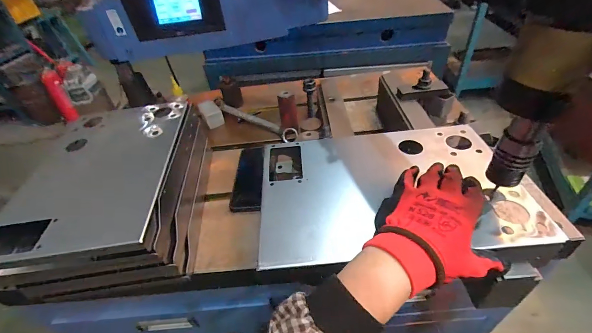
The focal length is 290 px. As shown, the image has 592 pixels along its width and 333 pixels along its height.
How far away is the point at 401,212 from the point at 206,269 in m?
0.30

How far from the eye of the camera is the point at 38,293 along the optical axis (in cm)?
41.1

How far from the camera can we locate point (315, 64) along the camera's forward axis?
50.45 inches

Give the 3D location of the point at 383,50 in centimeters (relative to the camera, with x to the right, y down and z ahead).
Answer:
(36.4, -48.1, 119.6)

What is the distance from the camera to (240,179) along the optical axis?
54.9 cm

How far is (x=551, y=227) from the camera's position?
0.939ft

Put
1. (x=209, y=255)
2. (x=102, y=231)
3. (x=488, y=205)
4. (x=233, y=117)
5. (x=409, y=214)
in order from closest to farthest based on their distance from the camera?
(x=409, y=214) < (x=488, y=205) < (x=102, y=231) < (x=209, y=255) < (x=233, y=117)

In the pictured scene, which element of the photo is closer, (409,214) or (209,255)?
(409,214)

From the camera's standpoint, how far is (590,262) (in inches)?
46.07

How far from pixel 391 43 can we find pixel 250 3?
72.8 cm

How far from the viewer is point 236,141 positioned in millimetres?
680

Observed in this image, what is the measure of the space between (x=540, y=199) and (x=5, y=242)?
765 millimetres

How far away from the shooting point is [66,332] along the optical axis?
1.02 m

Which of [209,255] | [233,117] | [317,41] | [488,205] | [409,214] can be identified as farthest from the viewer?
[317,41]

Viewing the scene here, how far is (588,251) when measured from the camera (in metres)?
1.19

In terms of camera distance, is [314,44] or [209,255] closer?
[209,255]

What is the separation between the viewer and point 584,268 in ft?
3.84

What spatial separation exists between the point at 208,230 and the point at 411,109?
433 mm

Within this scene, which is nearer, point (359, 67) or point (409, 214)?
point (409, 214)

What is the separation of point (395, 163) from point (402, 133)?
7.6cm

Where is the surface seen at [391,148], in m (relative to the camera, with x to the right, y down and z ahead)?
(0.133, -0.025, 0.401)

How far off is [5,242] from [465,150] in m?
0.61

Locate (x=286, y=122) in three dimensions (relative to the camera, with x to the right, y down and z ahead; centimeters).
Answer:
(-2.2, -9.9, 64.6)
